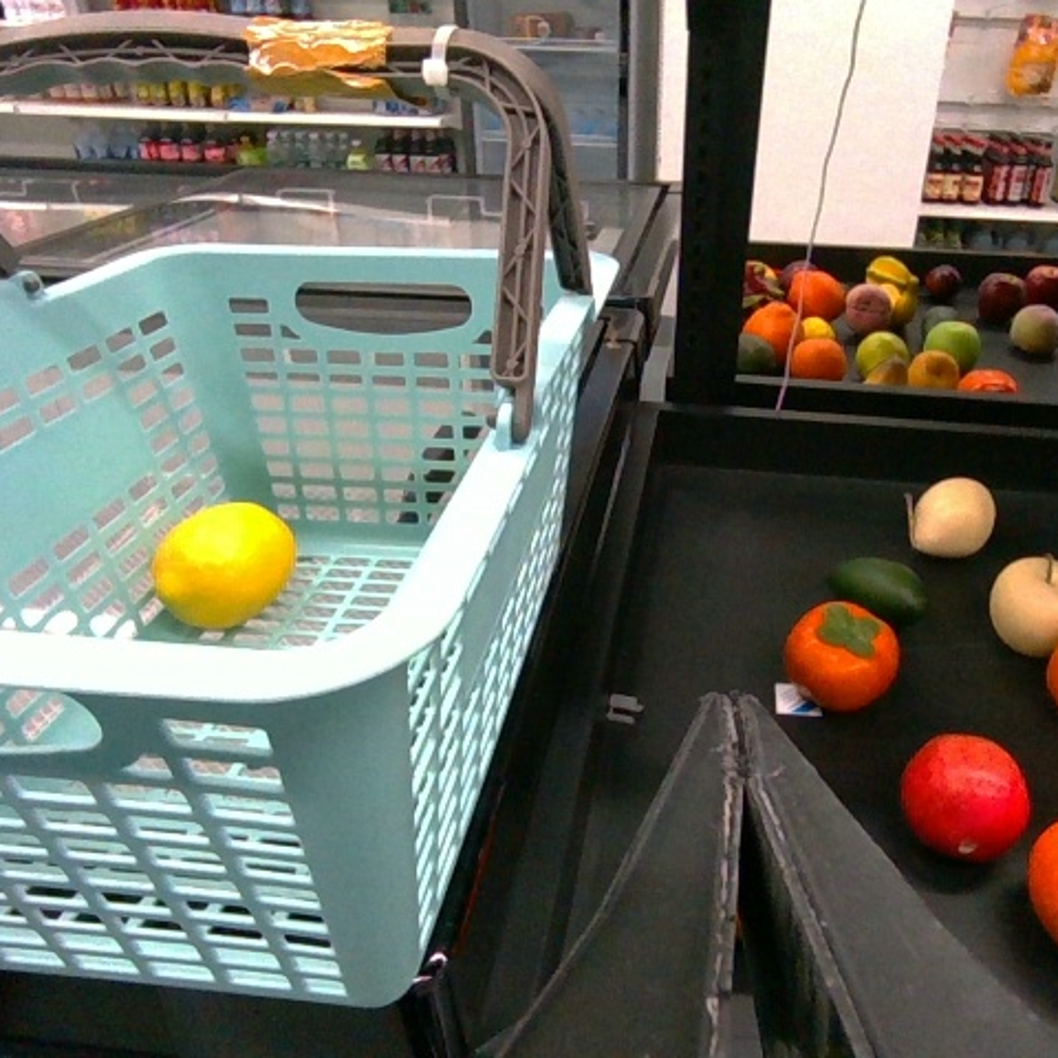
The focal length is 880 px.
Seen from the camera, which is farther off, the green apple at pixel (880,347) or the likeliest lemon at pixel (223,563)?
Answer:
the green apple
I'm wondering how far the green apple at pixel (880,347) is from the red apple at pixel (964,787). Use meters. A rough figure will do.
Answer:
0.82 meters
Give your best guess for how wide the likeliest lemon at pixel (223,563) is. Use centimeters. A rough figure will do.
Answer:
7 centimeters
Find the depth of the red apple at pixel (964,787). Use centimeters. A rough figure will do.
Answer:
55 centimeters
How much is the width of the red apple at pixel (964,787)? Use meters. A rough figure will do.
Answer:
0.08 meters
